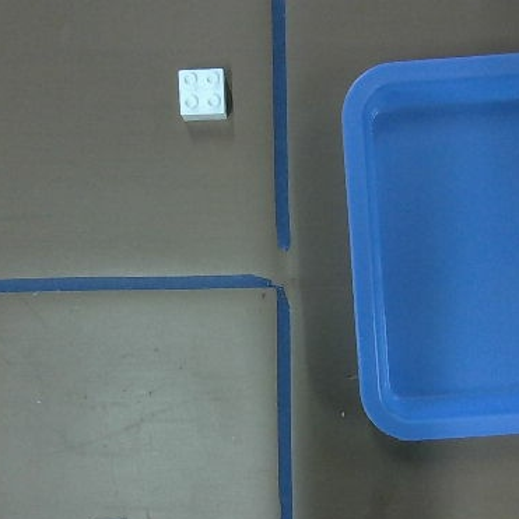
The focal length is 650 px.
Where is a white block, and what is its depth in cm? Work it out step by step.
Position in the image: (200, 87)
Edges: (201, 69), (203, 119)
Size in the image = √((203 - 201)² + (119 - 69)²) = 50 px
Physical size ≈ 3.5 cm
Distance = focal length × physical size / size in the image = 650 × 3.5 / 50 = 45.5 cm
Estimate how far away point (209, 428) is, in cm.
49.4
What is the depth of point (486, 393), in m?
0.490
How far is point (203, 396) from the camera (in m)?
0.493
